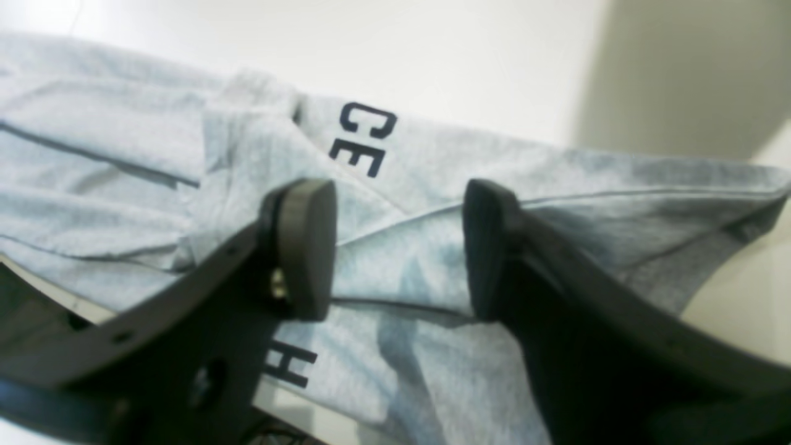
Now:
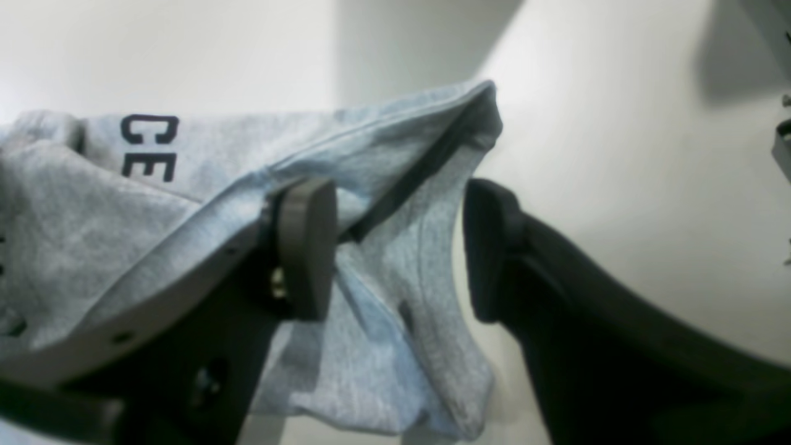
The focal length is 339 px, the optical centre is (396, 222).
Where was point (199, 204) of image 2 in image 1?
[400, 211]
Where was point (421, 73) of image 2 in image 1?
[682, 132]
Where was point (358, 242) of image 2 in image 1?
hidden
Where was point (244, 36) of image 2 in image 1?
[482, 45]
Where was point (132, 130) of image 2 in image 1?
[350, 117]
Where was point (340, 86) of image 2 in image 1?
[578, 123]
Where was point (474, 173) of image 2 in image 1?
[723, 265]
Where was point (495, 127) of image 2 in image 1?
[768, 222]
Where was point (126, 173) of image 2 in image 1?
[332, 157]
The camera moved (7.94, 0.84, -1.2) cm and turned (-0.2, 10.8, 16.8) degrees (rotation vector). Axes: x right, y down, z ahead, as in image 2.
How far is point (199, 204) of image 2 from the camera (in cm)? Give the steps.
Match in image 1: (400, 211)
Lens distortion: small
Without the rotation = (400, 211) rotated by (0.2, -10.8, -16.8) degrees = (333, 218)
Disparity in x = 333 - 199 = 134 px
Pixels from centre = 333 - 396 = -63 px
Depth = (focal length × move right - pixels from centre × move ahead) / disparity = (339 × 7.94 - (-63) × (-1.2)) / 134 = (2691.66 - 75.6) / 134 = 2616.06 / 134 = 19.5 cm
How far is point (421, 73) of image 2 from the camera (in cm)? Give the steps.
Match in image 1: (682, 132)
Lens distortion: small
Without the rotation = (682, 132) rotated by (0.2, -10.8, -16.8) degrees = (556, 80)
Disparity in x = 556 - 421 = 135 px
Pixels from centre = 556 - 396 = 160 px
Depth = (focal length × move right - pixels from centre × move ahead) / disparity = (339 × 7.94 - 160 × (-1.2)) / 135 = (2691.66 - (-192)) / 135 = 2883.66 / 135 = 21.4 cm
